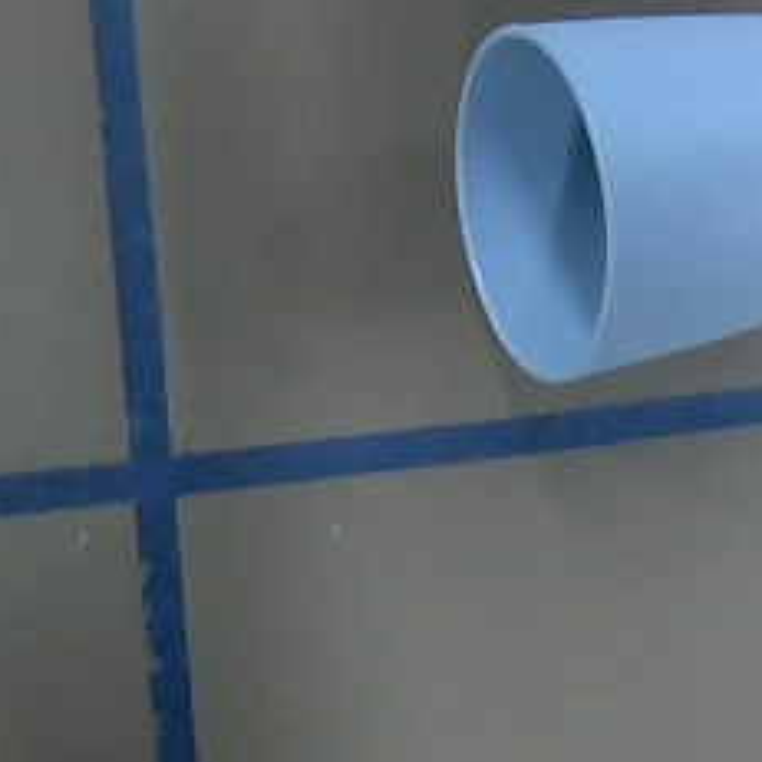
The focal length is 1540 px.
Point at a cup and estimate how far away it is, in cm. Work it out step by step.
Position in the image: (681, 183)
Endpoints: (710, 18), (731, 334)
Span in the image = √((731 − 710)² + (334 − 18)²) = 317 px
Actual span ≈ 7.0 cm
Distance from the camera = focal length × actual span / span in the image = 1540 × 7.0 / 317 = 34.0 cm
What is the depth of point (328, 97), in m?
0.36
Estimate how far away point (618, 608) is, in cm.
40.5
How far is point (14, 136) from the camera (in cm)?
34.7
